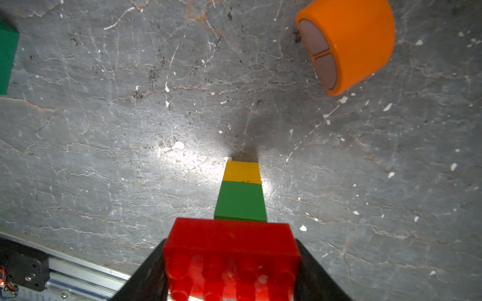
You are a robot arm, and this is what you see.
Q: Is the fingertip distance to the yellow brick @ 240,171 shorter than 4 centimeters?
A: no
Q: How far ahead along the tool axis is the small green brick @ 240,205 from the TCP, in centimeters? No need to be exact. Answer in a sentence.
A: Moving straight along its axis, the tool tip reaches the level of the small green brick @ 240,205 after 2 centimeters.
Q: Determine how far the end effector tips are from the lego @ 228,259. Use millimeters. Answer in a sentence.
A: The gap from the gripper tips to the lego @ 228,259 is around 17 millimeters.
